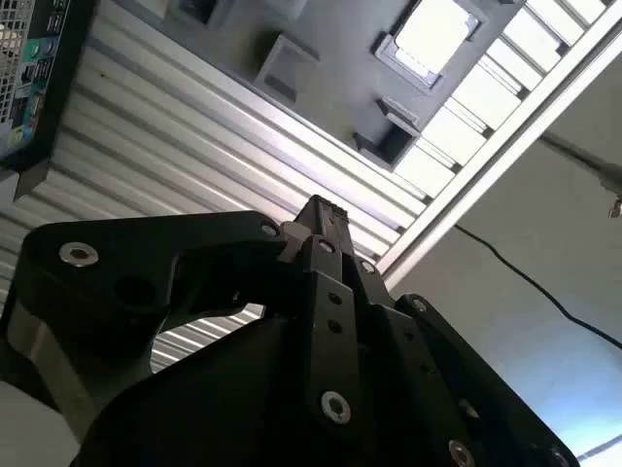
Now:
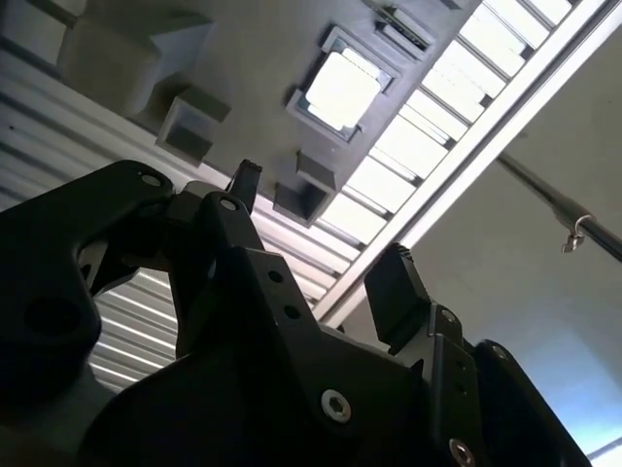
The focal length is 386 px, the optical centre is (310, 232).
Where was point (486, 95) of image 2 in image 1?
[563, 43]
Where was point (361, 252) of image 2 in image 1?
[426, 206]
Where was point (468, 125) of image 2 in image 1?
[543, 75]
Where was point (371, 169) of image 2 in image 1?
[445, 120]
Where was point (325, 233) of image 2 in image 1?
[394, 186]
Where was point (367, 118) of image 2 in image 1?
[450, 65]
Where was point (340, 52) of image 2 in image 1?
out of view
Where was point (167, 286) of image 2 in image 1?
hidden
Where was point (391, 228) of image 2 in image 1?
[457, 181]
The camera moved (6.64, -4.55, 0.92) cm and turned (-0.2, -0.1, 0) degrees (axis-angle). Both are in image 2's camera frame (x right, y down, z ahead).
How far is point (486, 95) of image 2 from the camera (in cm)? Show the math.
Match in image 1: (563, 43)
Lens distortion: small
Corrected for the turn = (563, 43) rotated by (0.2, 0.1, 0) degrees = (564, 41)
Disparity in x = 564 - 486 = 78 px
Pixels from centre = 564 - 310 = 254 px
Depth = (focal length * move right - pixels from centre * move ahead) / disparity = (386 * 6.64 - 254 * 0.92) / 78 = (2563.04 - 233.68) / 78 = 2329.36 / 78 = 29.9 cm
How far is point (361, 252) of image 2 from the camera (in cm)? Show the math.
Match in image 1: (426, 206)
Lens distortion: small
Corrected for the turn = (426, 206) rotated by (0.2, 0.1, 0) degrees = (427, 205)
Disparity in x = 427 - 361 = 66 px
Pixels from centre = 427 - 310 = 117 px
Depth = (focal length * move right - pixels from centre * move ahead) / disparity = (386 * 6.64 - 117 * 0.92) / 66 = (2563.04 - 107.64) / 66 = 2455.4 / 66 = 37.2 cm
